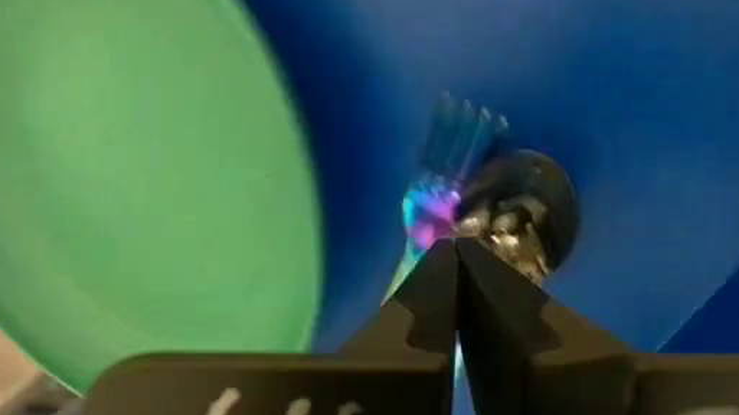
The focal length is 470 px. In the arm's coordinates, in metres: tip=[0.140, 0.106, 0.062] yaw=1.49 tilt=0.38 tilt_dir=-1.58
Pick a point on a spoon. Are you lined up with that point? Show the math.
Spoon: at (530, 203)
Where the gripper would land: (503, 167)
Gap right in the image ≈ 0.011 m
Gap up in the image ≈ -0.009 m
Image right, in the arm's axes = (cos(yaw), sin(yaw)) = (cos(1.49), sin(1.49)) = (0.081, 0.997)
Image up, in the arm's axes = (-sin(yaw), cos(yaw)) = (-0.997, 0.081)
Move = gap right × image right + gap up × image up = 0.011 × (0.081, 0.997) + (-0.009) × (-0.997, 0.081) = (0.010, 0.010) m
New position = tip + move = (0.140, 0.106) + (0.010, 0.010) = (0.150, 0.116) m
Length of the move = √(0.010² + 0.010²) = 0.014 m
Lined up (within 0.02 m)? 0.014 < 0.02, so yes
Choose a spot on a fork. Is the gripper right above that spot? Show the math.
Fork: at (458, 139)
Where the gripper would land: (503, 167)
Gap right in the image ≈ -0.019 m
Gap up in the image ≈ 0.007 m
Image right, in the arm's axes = (cos(yaw), sin(yaw)) = (cos(1.49), sin(1.49)) = (0.081, 0.997)
Image up, in the arm's axes = (-sin(yaw), cos(yaw)) = (-0.997, 0.081)
Move = gap right × image right + gap up × image up = -0.019 × (0.081, 0.997) + 0.007 × (-0.997, 0.081) = (-0.009, -0.018) m
New position = tip + move = (0.140, 0.106) + (-0.009, -0.018) = (0.131, 0.088) m
Length of the move = √((-0.009)² + (-0.018)²) = 0.02012 m
Lined up (within 0.02 m)? 0.02012 ≥ 0.02, so no
